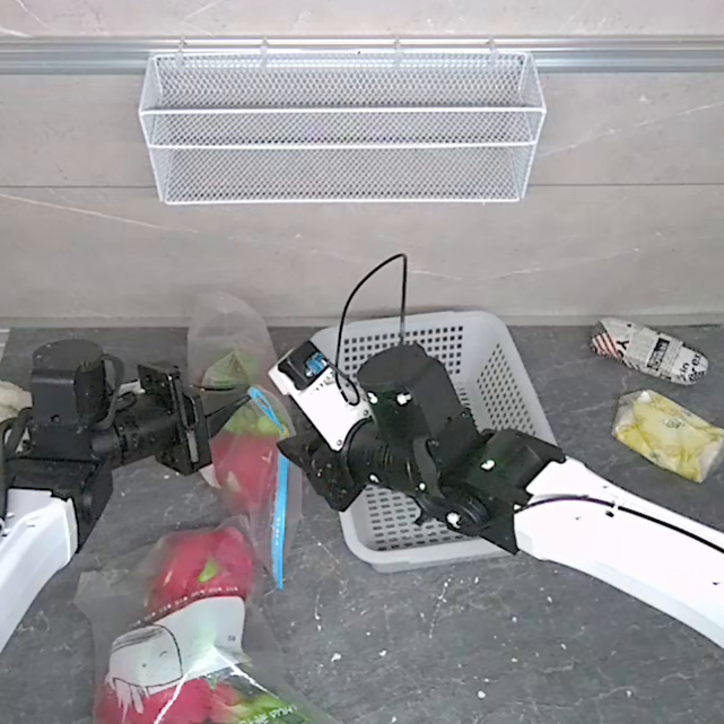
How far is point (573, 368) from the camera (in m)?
1.181
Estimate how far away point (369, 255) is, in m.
1.168
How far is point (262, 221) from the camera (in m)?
1.132
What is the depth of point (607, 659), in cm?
90.6
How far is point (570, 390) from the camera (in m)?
1.152
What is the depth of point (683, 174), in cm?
108.0
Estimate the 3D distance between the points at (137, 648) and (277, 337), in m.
0.547
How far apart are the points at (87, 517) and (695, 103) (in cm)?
85.5
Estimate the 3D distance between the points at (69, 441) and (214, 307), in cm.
36.1
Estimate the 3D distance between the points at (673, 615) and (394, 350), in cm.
27.5
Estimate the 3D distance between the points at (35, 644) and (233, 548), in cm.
24.6
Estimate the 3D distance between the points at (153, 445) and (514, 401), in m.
0.493
